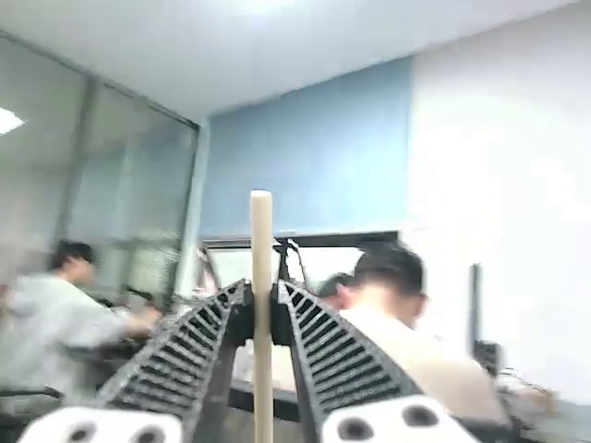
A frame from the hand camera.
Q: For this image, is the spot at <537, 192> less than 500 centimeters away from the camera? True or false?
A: True
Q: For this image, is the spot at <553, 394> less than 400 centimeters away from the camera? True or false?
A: True
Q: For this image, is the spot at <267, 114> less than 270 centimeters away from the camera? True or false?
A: False
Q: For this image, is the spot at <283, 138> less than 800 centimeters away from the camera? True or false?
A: True
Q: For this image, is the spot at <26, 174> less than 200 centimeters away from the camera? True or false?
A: False
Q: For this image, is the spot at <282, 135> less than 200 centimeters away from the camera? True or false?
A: False
